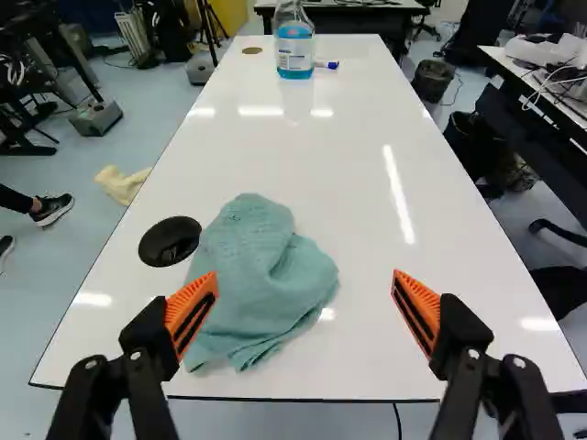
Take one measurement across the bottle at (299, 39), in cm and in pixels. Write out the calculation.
Real size ≈ 10.6 cm
Opposite edges: (274, 39), (314, 39)
Size in pixels = 314 - 274 = 40 px
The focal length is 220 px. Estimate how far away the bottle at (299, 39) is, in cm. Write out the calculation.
Distance from the camera = focal length * real size / size in pixels = 220 * 10.6 / 40 = 58.3 cm
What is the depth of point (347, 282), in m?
0.274
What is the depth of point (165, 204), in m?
0.352
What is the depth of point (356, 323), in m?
0.244
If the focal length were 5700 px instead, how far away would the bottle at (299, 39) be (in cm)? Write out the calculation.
Distance from the camera = focal length * real size / size in pixels = 5700 * 10.6 / 40 = 1510.5 cm
